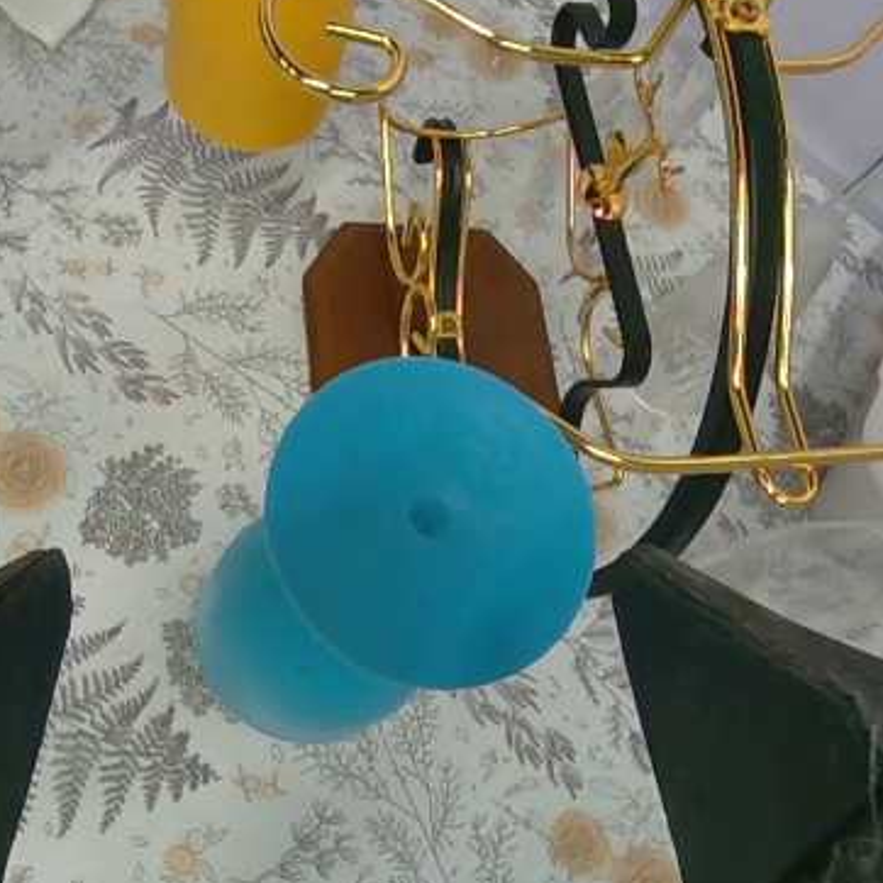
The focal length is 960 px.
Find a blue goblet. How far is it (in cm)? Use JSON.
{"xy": [418, 554], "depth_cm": 20.8}
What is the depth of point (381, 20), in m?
0.63
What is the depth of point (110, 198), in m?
0.53
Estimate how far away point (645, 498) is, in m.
0.53
